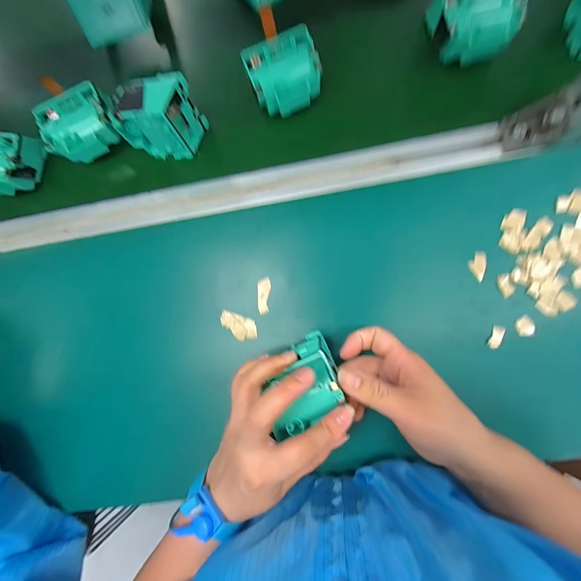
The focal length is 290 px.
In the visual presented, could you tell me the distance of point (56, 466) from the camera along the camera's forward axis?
33.7 centimetres

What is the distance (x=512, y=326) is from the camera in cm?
29.0

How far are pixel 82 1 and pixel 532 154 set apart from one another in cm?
50.1

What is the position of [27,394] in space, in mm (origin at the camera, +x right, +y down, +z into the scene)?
(-315, 125, 350)

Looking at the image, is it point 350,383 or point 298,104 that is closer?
point 350,383

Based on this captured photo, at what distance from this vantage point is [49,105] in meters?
0.326

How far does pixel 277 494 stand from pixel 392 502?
0.283ft

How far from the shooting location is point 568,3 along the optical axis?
315mm

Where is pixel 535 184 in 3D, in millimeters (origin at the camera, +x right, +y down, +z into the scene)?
(250, -108, 298)

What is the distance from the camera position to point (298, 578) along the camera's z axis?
0.573 feet

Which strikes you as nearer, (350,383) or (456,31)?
(350,383)

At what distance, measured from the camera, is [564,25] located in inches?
12.50

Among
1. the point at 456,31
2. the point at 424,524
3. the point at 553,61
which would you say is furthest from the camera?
the point at 553,61

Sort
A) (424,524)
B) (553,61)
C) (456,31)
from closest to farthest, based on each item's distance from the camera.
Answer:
1. (424,524)
2. (456,31)
3. (553,61)

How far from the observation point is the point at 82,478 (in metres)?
0.349

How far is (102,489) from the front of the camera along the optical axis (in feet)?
1.170

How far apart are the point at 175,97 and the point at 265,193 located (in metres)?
0.122

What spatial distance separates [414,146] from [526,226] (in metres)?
0.141

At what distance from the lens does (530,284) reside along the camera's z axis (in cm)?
28.9

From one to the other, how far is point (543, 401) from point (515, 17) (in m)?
0.376

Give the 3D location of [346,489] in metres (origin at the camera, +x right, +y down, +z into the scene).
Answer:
(0.046, 0.165, 0.243)

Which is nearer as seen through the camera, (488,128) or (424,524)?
(424,524)

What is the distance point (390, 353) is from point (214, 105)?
0.337 meters
